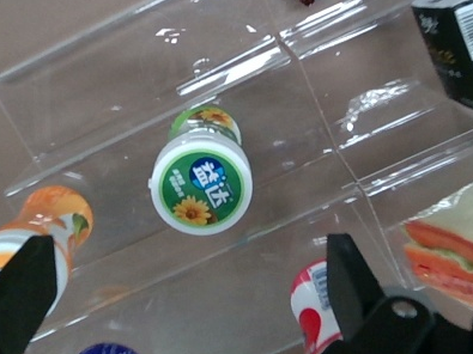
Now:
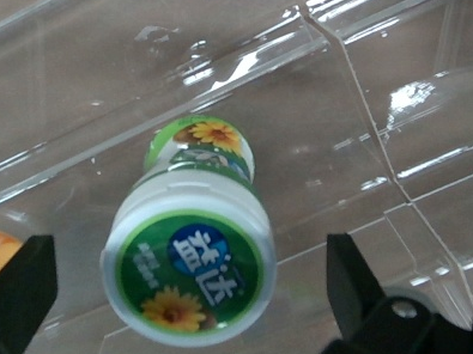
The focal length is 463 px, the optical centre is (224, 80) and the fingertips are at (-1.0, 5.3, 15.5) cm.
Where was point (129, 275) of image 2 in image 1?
[167, 189]
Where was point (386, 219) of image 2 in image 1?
[328, 172]
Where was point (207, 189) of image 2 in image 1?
[211, 139]
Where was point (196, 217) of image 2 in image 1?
[206, 153]
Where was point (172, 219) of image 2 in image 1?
[191, 155]
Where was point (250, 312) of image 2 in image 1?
[237, 213]
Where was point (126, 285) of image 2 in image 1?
[165, 195]
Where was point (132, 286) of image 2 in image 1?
[168, 196]
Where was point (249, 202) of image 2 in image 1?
[236, 148]
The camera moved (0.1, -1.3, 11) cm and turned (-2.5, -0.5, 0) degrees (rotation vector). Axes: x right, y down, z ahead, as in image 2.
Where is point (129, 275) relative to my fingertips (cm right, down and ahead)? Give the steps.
In image 1: (167, 189)
Lens distortion: small
With the camera's turn undone = (167, 189) rotated by (2.5, 0.5, 0) degrees = (172, 168)
Disparity in y = 168 - 275 = -107 px
Pixels from centre = 168 - 80 = 88 px
Depth = (focal length × move down - pixels from centre × move ahead) / disparity = (463 × (-1.3) - 88 × 11) / (-107) = (-601.9 - 968) / (-107) = -1569.9 / (-107) = 14.7 cm
Right of the camera = (x - centre x) × depth / focal length = (129 - 224) × 14.7 / 463 = -3.0 cm
Down from the camera = (y - centre y) × depth / focal length = (275 - 80) × 14.7 / 463 = 6.2 cm
From the fingertips = (right, down, depth) - fingertips = (-3.0, 6.2, 14.7) - (-1.0, 5.3, 15.5) = (-2.0, 0.9, -0.8) cm
Between the fingers? maybe
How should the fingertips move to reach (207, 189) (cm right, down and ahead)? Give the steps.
In image 1: (211, 139)
Lens distortion: small
With the camera's turn undone = (211, 139) rotated by (2.5, 0.5, 0) degrees = (215, 119)
Disparity in y = 119 - 189 = -70 px
Pixels from centre = 119 - 80 = 39 px
Depth = (focal length × move down - pixels from centre × move ahead) / disparity = (463 × (-1.3) - 39 × 11) / (-70) = (-601.9 - 429) / (-70) = -1030.9 / (-70) = 14.7 cm
Right of the camera = (x - centre x) × depth / focal length = (207 - 224) × 14.7 / 463 = -0.5 cm
Down from the camera = (y - centre y) × depth / focal length = (189 - 80) × 14.7 / 463 = 3.5 cm
From the fingertips = (right, down, depth) - fingertips = (-0.5, 3.5, 14.7) - (-1.0, 5.3, 15.5) = (0.5, -1.8, -0.8) cm
Between the fingers? no
